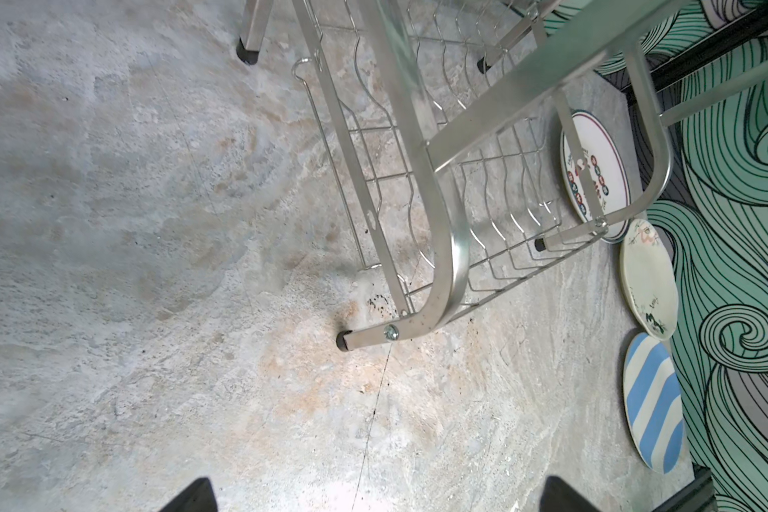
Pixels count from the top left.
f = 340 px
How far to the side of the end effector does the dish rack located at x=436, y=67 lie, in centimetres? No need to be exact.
Right: 7 cm.
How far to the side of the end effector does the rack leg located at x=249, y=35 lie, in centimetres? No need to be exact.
Left: 9 cm.
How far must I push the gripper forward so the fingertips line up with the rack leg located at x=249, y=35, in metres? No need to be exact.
0.24 m.
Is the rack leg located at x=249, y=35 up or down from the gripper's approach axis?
Up.
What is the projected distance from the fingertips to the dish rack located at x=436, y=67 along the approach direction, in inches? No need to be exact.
16 in.
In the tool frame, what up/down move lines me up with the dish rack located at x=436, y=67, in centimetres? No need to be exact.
Up: 14 cm.
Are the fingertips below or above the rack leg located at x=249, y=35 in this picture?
Below.
